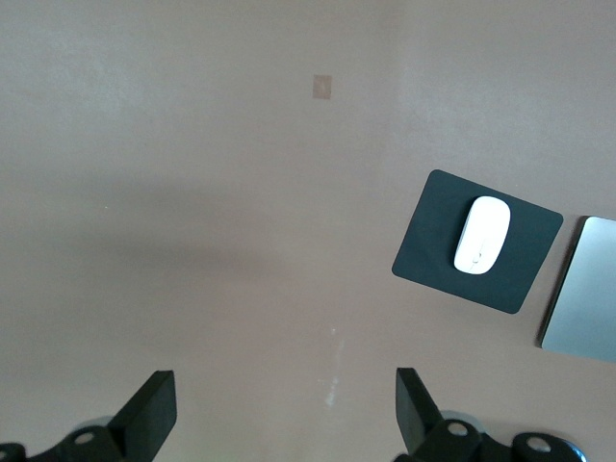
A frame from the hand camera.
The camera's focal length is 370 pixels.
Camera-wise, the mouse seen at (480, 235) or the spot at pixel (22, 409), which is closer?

mouse seen at (480, 235)

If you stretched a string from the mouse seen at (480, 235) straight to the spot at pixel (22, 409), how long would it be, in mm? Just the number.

764

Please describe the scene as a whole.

A white computer mouse rests on a dark mouse pad on a pale, smooth surface. A flat, silvery-blue object with rounded corners is partly visible at the right edge. Two black gripper fingers extend into view from the bottom of the image.

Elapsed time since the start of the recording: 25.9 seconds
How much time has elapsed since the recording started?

The elapsed time is 25.9 seconds.

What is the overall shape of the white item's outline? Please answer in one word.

Oval

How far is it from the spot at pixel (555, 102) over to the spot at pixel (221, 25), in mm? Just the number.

452

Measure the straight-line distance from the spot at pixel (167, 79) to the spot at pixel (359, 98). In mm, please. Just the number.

255

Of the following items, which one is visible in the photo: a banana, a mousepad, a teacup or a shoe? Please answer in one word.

Mousepad

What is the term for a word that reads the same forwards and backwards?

Such a word is called a palindrome.

